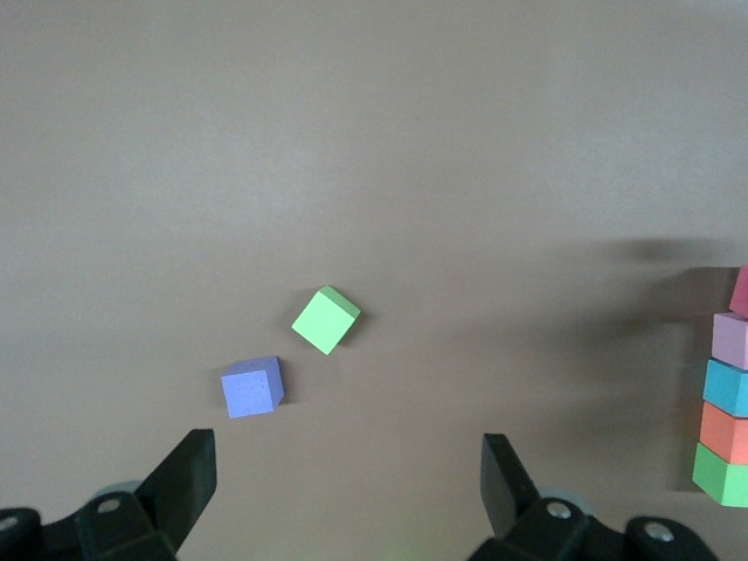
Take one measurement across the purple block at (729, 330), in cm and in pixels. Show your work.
Actual size ~ 6.6 cm
Opposite edges: (729, 313), (729, 364)
Apparent size = 364 - 313 = 51 px
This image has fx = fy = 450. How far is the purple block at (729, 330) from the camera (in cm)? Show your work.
Distance = focal length * actual size / apparent size = 450 * 6.6 / 51 = 58.2 cm
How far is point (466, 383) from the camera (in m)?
0.648
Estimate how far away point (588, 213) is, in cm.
60.4
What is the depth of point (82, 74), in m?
0.601
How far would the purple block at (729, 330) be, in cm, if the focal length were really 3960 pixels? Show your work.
Distance = focal length * actual size / apparent size = 3960 * 6.6 / 51 = 512.5 cm
